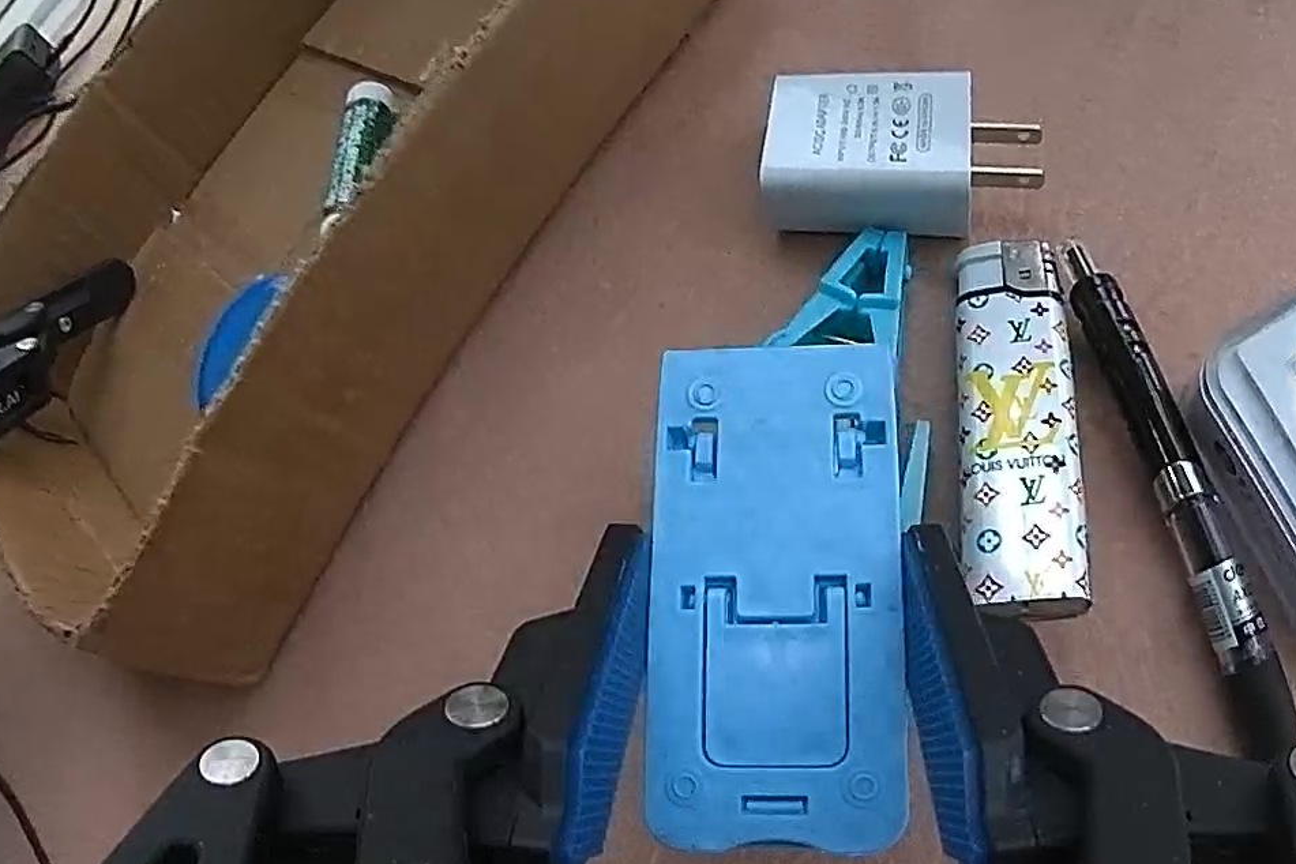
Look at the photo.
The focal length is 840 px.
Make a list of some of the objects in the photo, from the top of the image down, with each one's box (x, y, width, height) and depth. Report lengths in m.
- white power adapter: [760, 71, 284, 166], 0.182 m
- green glue stick: [319, 80, 80, 153], 0.231 m
- white patterned lighter: [953, 240, 139, 377], 0.143 m
- blue round lid: [195, 274, 91, 136], 0.196 m

